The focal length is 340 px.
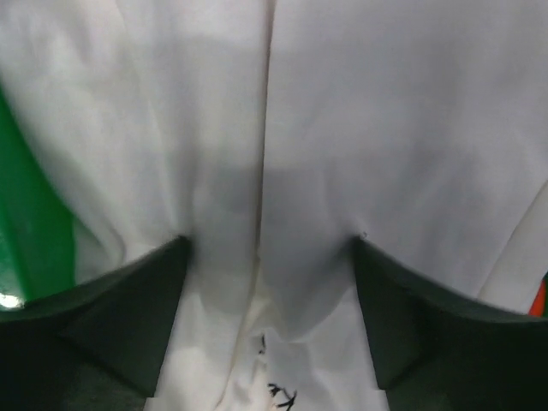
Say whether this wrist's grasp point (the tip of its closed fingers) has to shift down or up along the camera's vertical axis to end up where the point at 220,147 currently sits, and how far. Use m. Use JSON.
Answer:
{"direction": "up", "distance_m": 0.038}

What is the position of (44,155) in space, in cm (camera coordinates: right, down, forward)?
(-8.1, -1.6, 11.4)

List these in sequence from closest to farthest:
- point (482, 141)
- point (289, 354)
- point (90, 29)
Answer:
point (90, 29)
point (482, 141)
point (289, 354)

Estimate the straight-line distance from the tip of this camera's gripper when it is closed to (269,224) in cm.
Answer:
2.2

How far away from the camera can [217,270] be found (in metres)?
0.139

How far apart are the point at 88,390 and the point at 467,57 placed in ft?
0.502

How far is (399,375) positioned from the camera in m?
0.088

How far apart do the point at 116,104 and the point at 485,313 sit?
122 mm

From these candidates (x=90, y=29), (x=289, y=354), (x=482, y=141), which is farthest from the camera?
(x=289, y=354)

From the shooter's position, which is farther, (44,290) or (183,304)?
(183,304)

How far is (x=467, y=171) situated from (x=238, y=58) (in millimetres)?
98

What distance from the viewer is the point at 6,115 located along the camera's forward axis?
104mm

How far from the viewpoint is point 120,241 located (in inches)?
5.24

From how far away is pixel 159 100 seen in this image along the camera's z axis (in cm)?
11.4

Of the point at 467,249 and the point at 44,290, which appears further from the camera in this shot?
the point at 467,249

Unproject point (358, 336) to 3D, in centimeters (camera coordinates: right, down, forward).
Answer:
(3.6, 6.3, 15.8)

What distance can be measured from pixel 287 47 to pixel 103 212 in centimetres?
9.0

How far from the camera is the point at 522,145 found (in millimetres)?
132

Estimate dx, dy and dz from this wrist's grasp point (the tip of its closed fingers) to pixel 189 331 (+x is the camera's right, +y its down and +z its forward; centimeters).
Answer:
(-3.6, 3.9, 0.1)

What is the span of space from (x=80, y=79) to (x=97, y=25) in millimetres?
18

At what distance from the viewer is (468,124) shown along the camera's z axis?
0.421 feet

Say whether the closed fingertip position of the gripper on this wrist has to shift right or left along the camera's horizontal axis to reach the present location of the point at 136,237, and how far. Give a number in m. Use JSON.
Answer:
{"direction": "left", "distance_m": 0.052}

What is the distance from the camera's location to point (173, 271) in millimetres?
127

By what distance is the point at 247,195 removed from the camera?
0.411 feet

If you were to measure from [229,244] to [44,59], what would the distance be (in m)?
0.087

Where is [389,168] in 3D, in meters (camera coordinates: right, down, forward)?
(0.042, -0.014, 0.132)

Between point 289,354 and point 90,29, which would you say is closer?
point 90,29
